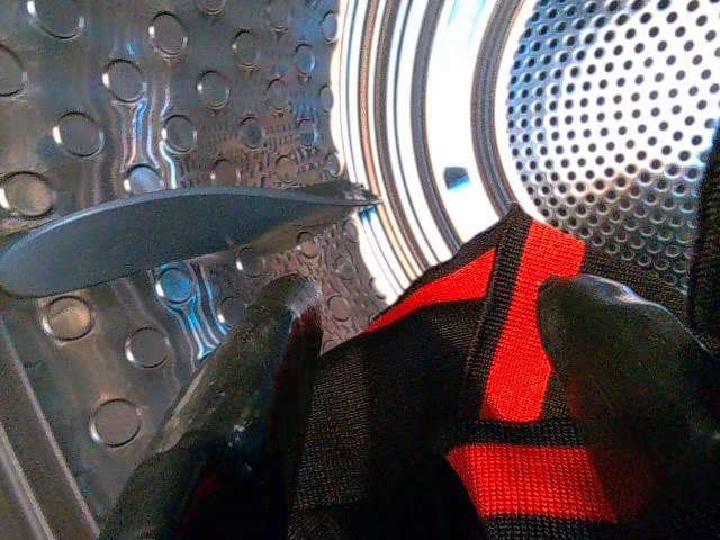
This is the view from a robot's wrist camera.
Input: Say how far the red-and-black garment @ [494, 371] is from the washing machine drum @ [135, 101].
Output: 23.8 centimeters
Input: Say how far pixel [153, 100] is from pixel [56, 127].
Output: 6.4 centimeters
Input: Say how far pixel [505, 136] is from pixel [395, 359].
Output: 38.5 centimeters
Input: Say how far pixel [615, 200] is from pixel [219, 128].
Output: 34.9 centimeters
